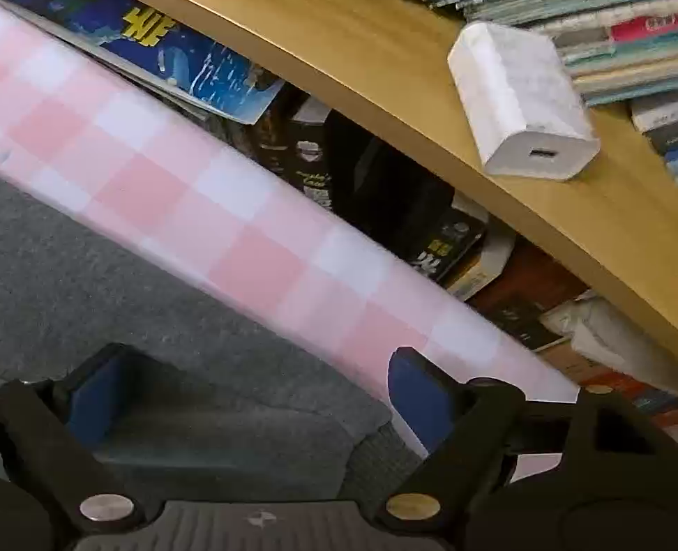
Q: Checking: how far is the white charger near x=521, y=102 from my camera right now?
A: approx. 0.155 metres
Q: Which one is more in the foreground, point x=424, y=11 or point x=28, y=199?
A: point x=28, y=199
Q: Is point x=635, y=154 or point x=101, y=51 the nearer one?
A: point x=635, y=154
